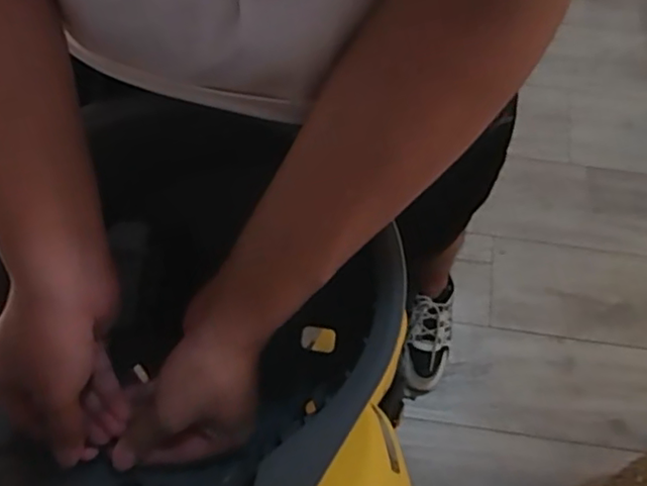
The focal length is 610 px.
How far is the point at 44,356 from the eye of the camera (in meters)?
0.357

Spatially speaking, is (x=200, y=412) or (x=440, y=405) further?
(x=440, y=405)

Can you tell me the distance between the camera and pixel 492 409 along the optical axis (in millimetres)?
1176

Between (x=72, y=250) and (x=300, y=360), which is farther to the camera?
(x=300, y=360)

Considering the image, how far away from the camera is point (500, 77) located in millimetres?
275

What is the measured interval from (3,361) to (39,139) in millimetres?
130

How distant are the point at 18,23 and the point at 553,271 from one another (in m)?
1.162

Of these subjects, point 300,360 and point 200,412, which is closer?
point 200,412

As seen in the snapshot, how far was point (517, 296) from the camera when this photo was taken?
125.8 cm

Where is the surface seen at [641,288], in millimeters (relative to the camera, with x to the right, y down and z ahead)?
(646, 89, 1247)

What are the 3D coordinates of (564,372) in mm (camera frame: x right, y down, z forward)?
(472, 249, 1213)

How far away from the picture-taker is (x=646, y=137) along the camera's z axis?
1386 millimetres

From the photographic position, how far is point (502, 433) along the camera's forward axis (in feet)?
3.809

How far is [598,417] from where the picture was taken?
46.32 inches

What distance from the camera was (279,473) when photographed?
36.4 cm

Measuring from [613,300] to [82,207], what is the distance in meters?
1.158

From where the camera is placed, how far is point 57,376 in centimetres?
36.4

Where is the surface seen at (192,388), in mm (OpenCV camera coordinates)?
(-79, 86, 377)

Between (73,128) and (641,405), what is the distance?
1.173 meters

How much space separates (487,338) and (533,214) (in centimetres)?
30.5

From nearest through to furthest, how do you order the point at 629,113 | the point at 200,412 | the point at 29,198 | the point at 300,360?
the point at 29,198, the point at 200,412, the point at 300,360, the point at 629,113

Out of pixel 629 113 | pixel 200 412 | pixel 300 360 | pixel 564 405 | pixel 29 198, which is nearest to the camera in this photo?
pixel 29 198

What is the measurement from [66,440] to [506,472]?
940mm
